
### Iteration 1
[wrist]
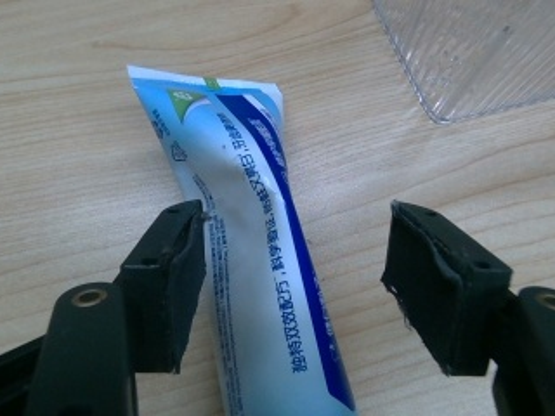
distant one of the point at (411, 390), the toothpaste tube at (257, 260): The point at (411, 390)
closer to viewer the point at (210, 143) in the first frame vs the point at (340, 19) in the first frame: The point at (210, 143) in the first frame

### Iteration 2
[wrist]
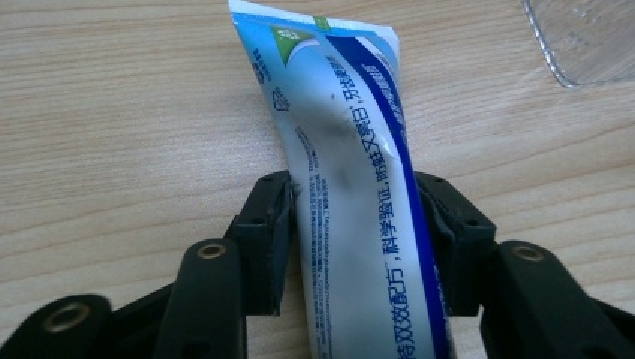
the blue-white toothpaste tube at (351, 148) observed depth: 6.8 centimeters

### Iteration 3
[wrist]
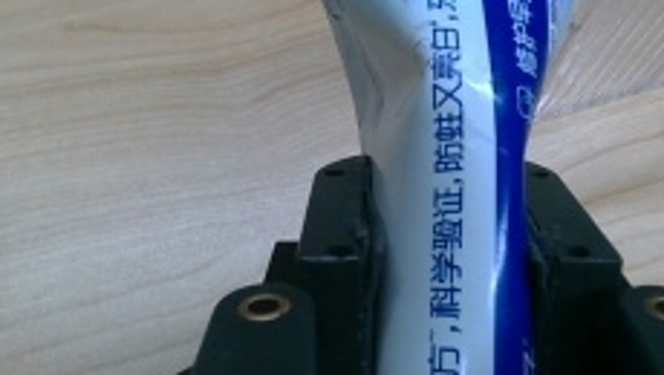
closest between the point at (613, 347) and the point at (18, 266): The point at (613, 347)
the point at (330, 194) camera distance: 9.5 centimeters

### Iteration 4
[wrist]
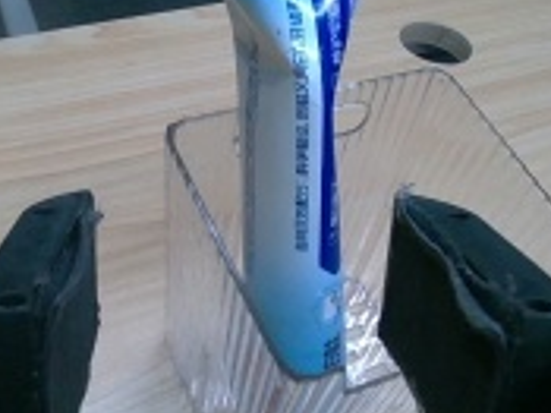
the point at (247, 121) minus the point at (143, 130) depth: -17.5 centimeters
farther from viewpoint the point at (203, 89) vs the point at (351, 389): The point at (203, 89)
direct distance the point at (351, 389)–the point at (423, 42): 34.2 centimeters
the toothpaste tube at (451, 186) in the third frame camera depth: 7.5 centimeters
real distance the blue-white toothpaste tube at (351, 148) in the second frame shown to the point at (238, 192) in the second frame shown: 5.9 centimeters
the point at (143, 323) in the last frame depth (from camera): 29.6 centimeters
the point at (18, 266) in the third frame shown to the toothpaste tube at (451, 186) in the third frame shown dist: 15.2 centimeters
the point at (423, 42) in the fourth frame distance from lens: 48.4 centimeters
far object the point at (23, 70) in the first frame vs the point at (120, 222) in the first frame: The point at (23, 70) in the first frame
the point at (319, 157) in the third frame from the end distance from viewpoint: 7.7 centimeters
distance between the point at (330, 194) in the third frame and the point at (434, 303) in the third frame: 2.7 centimeters
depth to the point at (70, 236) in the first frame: 13.9 centimeters
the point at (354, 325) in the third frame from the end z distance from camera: 7.4 centimeters
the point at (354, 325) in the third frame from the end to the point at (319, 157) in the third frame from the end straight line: 3.9 centimeters
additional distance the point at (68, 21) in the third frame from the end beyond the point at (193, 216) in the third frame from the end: 2.2 centimeters
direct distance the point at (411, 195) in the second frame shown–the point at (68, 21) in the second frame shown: 15.8 centimeters
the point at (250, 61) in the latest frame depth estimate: 19.5 centimeters
